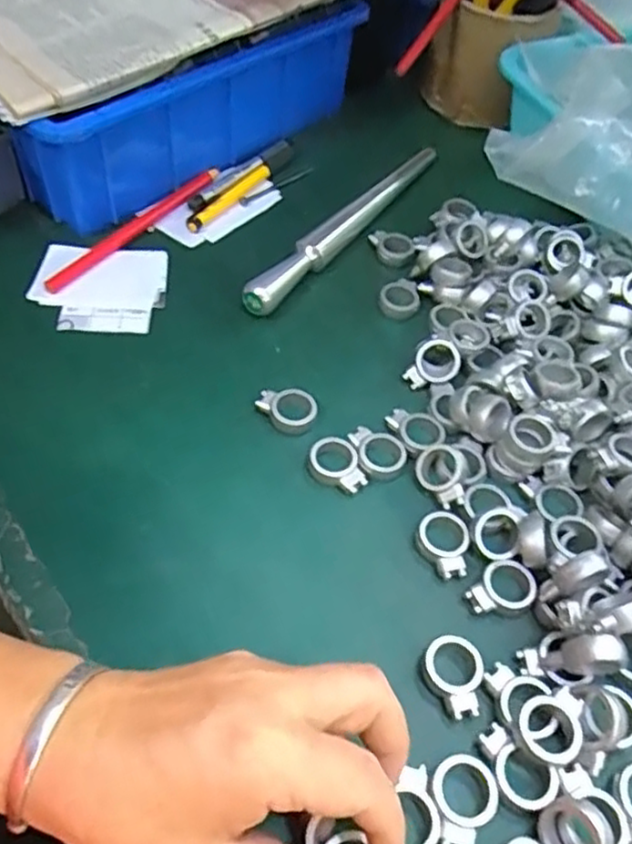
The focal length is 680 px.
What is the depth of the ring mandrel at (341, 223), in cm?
47.2
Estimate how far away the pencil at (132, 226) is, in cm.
45.6
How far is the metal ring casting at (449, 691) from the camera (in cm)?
30.0
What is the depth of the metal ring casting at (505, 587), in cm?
32.7
